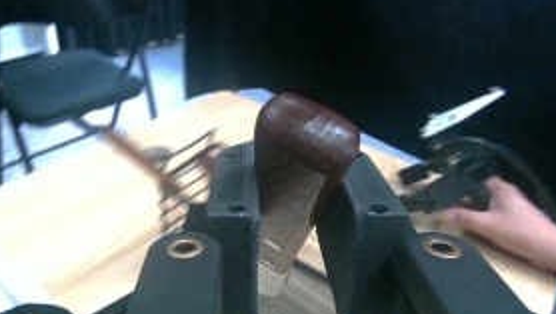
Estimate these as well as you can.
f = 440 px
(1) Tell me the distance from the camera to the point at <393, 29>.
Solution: ~4.5 ft
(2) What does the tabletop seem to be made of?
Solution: Light-coloured wood
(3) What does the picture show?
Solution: A black gripper holds a brown handle-like object over a light wooden table, with a slotted utensil, a dark chair and a person's hand in the background.
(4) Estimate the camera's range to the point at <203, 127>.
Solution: ~2.3 ft
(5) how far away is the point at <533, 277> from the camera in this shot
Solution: ~1.6 ft
